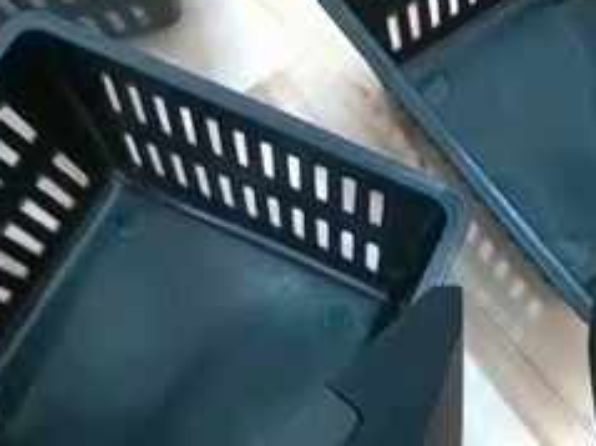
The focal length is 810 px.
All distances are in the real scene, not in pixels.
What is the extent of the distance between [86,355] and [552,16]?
171 millimetres

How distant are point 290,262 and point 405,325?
0.469 ft

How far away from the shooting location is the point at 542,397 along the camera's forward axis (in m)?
0.21

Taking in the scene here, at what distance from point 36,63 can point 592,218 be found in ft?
0.50

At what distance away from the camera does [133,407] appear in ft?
0.74

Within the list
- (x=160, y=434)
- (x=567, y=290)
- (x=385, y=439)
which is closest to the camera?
(x=385, y=439)

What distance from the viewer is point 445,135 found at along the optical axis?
183 millimetres

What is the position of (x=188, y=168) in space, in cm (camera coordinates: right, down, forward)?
(-2.8, -1.5, 22.4)

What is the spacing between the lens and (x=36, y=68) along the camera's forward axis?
209mm

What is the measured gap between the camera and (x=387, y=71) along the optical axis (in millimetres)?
188

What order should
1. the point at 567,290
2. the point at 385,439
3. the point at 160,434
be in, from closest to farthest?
1. the point at 385,439
2. the point at 567,290
3. the point at 160,434

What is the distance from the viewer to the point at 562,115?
9.33 inches

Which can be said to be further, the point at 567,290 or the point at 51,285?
the point at 51,285

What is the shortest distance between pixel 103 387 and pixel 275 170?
0.08 m

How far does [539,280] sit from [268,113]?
9.0 cm

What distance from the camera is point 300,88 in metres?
0.25

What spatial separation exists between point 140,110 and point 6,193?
0.127 ft

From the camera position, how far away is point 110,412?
0.23 metres

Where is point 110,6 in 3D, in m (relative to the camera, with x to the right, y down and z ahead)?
(-0.052, -0.062, 0.240)

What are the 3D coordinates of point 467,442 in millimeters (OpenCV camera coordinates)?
(45, 58, 211)

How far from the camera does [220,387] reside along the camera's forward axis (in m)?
0.22

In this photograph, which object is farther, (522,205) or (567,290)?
(522,205)

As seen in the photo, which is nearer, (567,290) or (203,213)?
(567,290)
